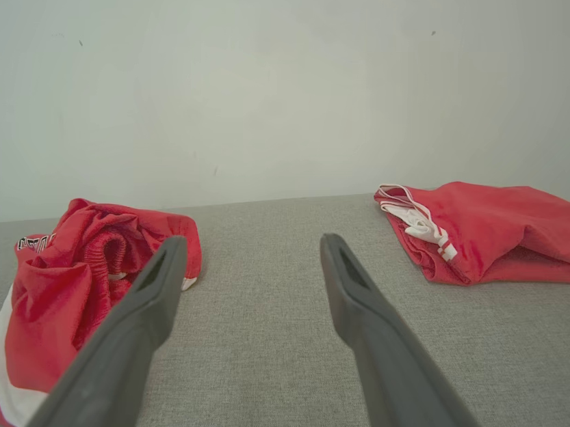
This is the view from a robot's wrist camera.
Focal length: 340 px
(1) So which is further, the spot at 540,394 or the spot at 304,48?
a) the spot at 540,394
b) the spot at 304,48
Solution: b
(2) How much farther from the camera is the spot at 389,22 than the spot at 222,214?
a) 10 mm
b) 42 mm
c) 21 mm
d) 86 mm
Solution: d
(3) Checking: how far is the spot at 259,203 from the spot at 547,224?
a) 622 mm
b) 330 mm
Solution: b
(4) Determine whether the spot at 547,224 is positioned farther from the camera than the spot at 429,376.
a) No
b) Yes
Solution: b
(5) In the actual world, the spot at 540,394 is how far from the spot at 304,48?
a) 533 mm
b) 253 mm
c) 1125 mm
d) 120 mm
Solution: a
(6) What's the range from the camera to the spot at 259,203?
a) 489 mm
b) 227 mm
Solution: a
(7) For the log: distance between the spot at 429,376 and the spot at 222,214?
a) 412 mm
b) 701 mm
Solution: a
